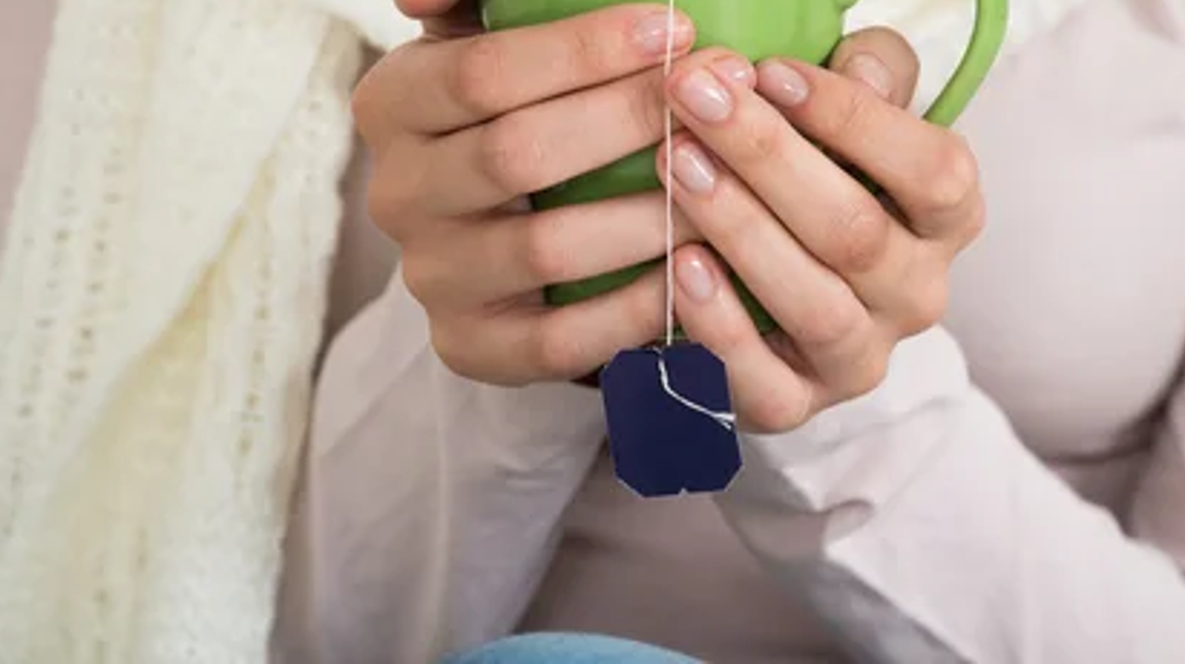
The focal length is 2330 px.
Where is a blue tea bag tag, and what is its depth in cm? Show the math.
Position in the image: (671, 421)
Endpoints: (645, 349), (694, 490)
Size in pixels = √((694 - 645)² + (490 - 349)²) = 149 px
True size ≈ 3.3 cm
Distance = focal length · true size / size in pixels = 2330 · 3.3 / 149 = 51.6 cm
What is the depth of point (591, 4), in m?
0.503
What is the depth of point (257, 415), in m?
0.723
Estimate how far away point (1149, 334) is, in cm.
70.7
